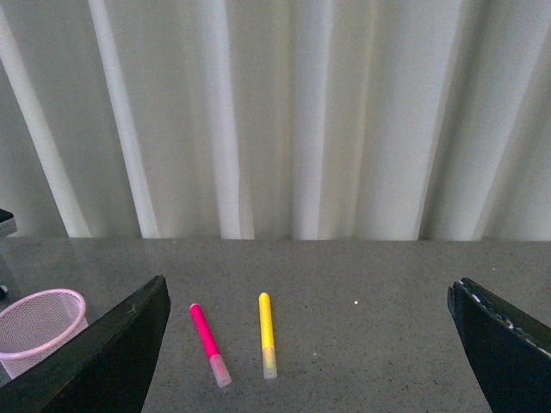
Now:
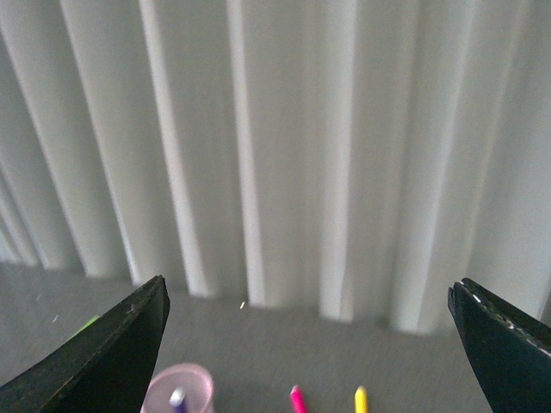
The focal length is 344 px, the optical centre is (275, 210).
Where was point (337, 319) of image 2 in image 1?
[239, 238]
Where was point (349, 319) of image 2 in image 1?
[252, 235]
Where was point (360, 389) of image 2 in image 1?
[263, 294]
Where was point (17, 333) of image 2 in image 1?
out of view
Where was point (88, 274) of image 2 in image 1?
out of view
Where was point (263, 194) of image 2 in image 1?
[137, 98]
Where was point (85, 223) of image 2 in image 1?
out of view
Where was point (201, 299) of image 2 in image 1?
[83, 240]
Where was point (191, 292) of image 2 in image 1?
[71, 235]
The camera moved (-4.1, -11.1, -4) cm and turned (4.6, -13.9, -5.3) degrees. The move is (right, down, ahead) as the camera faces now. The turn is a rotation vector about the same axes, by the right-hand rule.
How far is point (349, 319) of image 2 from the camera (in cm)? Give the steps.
In image 1: (252, 235)
Lens distortion: small
Corrected for the turn = (252, 235) rotated by (-4.6, 13.9, 5.3) degrees = (333, 265)
Disparity in y = 265 - 319 = -54 px
Pixels from centre = 265 - 210 = 55 px
Depth = (focal length * move down - pixels from centre * move ahead) / disparity = (344 * (-11.1) - 55 * (-4)) / (-54) = (-3818.4 - (-220)) / (-54) = -3598.4 / (-54) = 66.6 cm
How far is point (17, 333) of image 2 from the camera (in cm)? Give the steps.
In image 1: out of view, so can't triangulate
Estimated depth ~ 67.3 cm
